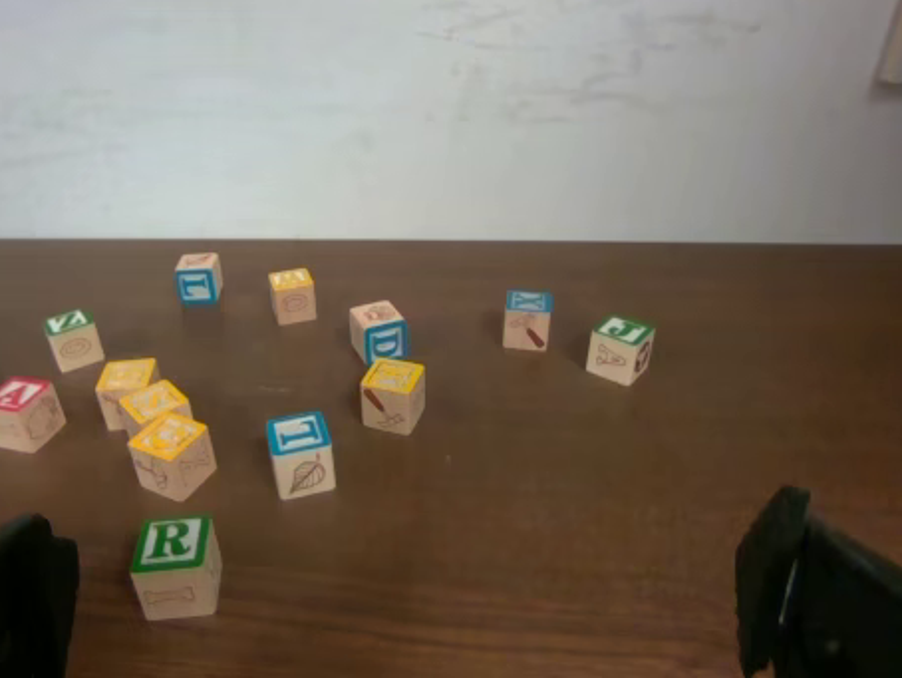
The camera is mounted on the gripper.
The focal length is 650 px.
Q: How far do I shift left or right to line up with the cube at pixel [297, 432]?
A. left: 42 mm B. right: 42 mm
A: A. left: 42 mm
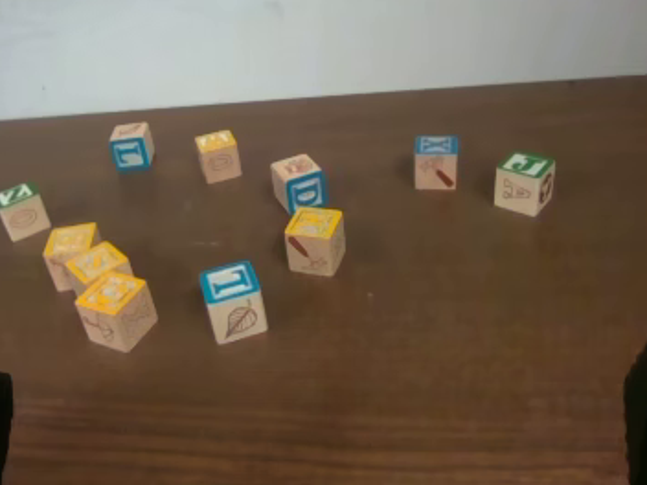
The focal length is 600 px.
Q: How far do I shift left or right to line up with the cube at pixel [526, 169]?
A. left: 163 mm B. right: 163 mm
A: B. right: 163 mm
